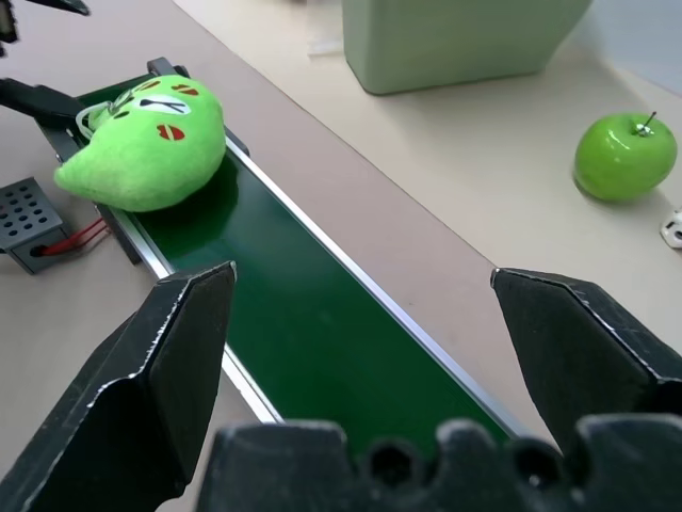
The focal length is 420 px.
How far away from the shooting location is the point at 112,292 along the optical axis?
0.258 m

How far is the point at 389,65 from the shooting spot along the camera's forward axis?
0.368m

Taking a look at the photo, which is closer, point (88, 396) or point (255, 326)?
point (88, 396)

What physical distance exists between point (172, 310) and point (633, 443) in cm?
6.6

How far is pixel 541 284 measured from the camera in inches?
3.25

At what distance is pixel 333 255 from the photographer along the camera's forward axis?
21.2cm

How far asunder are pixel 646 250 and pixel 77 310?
39.0cm

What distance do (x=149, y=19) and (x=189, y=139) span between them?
322 mm

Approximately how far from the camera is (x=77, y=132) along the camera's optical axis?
0.260 metres

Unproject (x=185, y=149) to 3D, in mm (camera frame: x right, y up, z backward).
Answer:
(-78, 55, -217)

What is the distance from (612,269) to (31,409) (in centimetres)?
36.9

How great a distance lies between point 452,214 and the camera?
1.034 feet

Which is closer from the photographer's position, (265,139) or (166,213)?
(166,213)

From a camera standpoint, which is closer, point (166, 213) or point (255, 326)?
point (255, 326)

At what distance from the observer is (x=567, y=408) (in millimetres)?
75

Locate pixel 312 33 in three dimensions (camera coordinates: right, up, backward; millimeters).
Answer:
(-25, 237, -448)

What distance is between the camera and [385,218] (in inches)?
12.18
